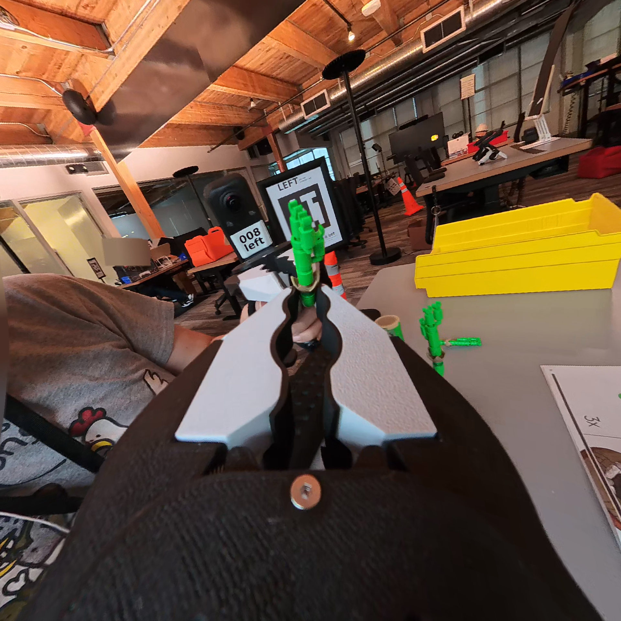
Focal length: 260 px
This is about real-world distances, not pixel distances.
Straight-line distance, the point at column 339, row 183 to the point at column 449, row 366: 3.586 meters.
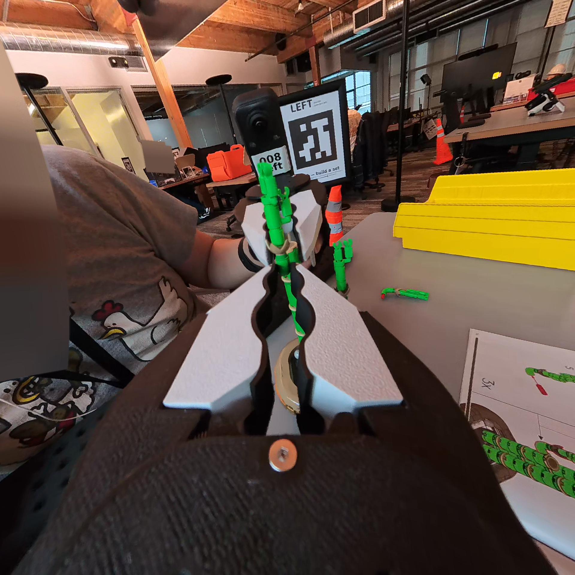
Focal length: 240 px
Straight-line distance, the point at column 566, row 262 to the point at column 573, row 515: 0.358 meters.
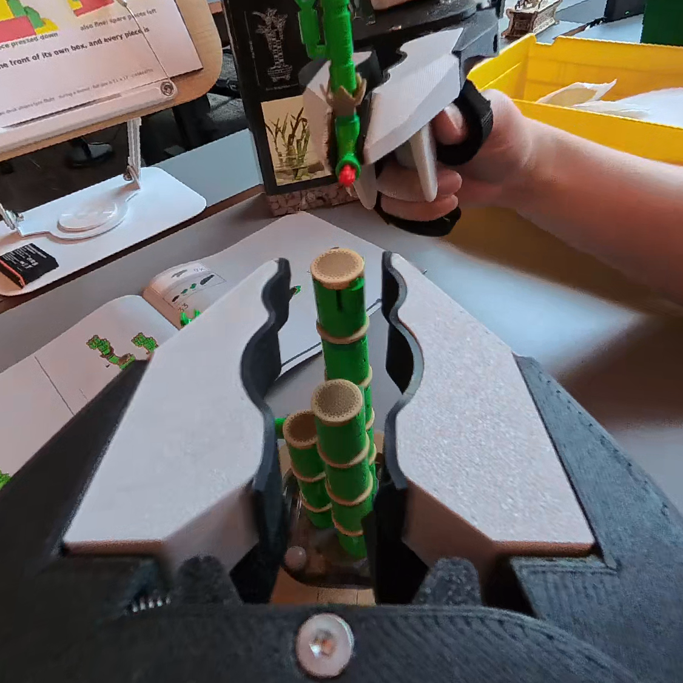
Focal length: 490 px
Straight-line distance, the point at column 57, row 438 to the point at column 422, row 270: 0.382 meters.
